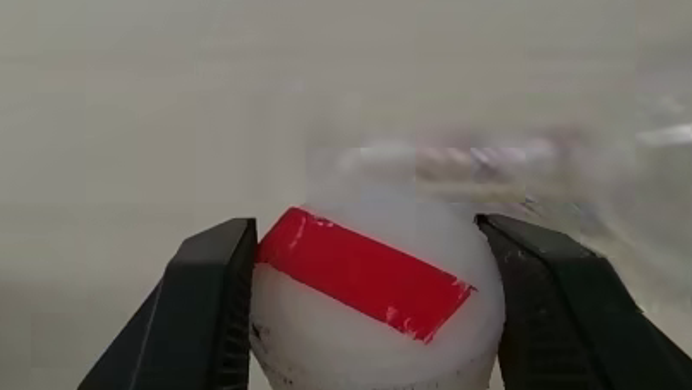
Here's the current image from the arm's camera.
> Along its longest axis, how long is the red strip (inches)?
1.0
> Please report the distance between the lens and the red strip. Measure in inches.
3.3
